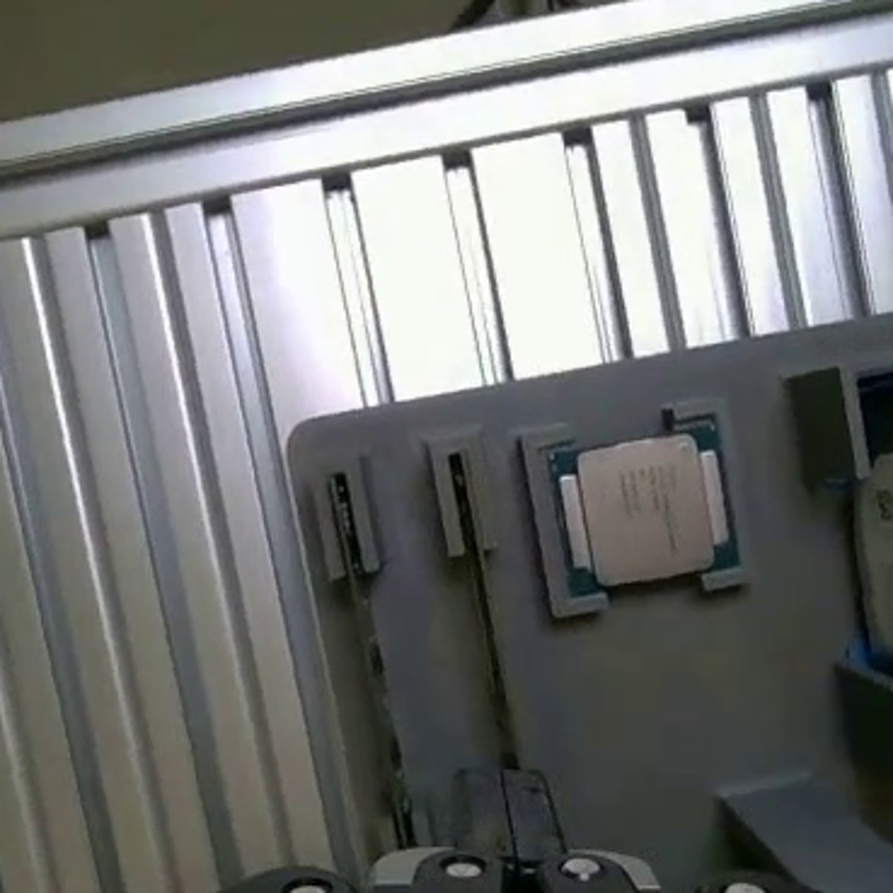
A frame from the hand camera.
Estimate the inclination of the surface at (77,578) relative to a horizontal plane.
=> 0 deg
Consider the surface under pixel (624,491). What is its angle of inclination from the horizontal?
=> 1 deg
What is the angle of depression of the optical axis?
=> 87 deg
